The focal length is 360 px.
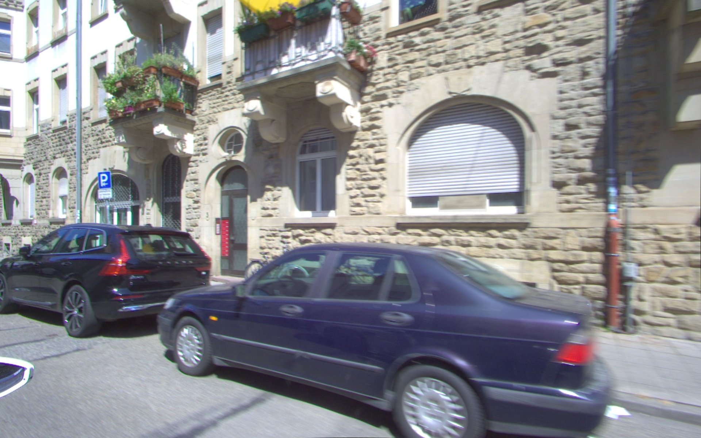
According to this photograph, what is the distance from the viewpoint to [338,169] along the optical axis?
26.0ft

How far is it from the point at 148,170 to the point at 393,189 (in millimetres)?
8723

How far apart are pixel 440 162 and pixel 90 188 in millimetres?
13616

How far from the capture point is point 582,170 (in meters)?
5.56

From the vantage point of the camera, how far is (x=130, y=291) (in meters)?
4.99

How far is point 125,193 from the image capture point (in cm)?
1302

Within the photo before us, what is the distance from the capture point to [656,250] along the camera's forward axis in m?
5.07

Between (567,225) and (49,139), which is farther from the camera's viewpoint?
(49,139)

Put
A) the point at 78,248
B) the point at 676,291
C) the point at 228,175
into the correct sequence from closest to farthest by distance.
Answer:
the point at 676,291 < the point at 78,248 < the point at 228,175

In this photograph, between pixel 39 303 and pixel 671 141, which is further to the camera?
pixel 39 303

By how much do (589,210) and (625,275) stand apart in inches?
40.7

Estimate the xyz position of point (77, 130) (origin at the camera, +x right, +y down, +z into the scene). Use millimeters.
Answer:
(-10935, -3665, 14328)

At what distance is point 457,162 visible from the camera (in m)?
6.77

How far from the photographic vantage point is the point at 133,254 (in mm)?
5067

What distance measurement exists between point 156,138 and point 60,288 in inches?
286

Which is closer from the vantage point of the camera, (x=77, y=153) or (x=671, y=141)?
(x=671, y=141)

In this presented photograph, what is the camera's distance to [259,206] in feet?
30.0

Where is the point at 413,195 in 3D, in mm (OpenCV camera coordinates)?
(1267, -594, 7224)

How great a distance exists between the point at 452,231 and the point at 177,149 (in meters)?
8.00

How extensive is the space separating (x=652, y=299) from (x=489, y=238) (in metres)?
2.35

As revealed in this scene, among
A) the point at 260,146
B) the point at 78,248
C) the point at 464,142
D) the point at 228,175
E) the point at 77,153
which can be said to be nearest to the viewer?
the point at 78,248

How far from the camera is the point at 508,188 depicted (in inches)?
249

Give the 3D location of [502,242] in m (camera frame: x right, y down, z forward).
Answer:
(2.57, 0.28, 6.10)
